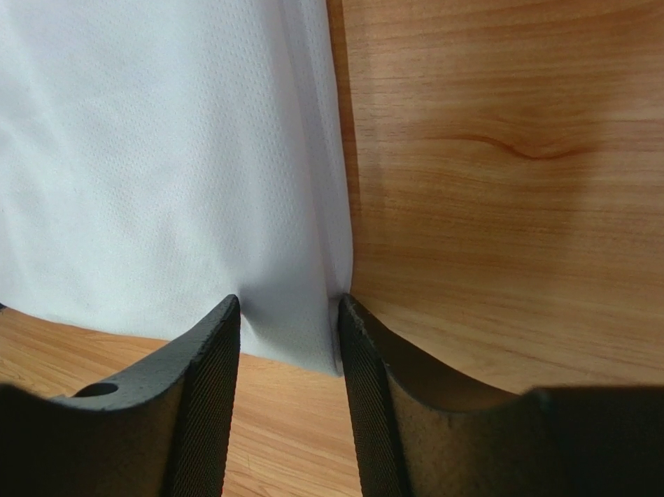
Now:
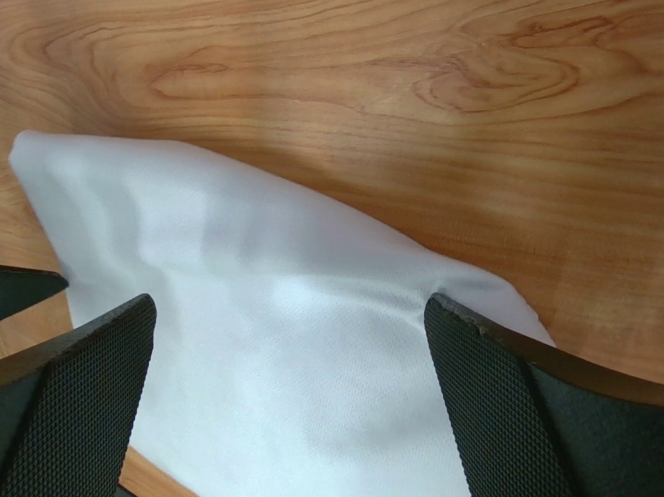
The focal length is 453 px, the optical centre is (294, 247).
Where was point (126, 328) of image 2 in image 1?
on the gripper
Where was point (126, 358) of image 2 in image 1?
on the gripper
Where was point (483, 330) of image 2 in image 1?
on the gripper
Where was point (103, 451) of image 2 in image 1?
on the gripper
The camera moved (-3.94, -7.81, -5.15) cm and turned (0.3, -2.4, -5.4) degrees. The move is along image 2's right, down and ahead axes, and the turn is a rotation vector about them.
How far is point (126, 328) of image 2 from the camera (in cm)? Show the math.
In image 1: it moves with the camera, so can't triangulate
Depth ≈ 12.2 cm
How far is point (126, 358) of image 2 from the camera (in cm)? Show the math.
In image 1: it moves with the camera, so can't triangulate
Depth ≈ 12.2 cm
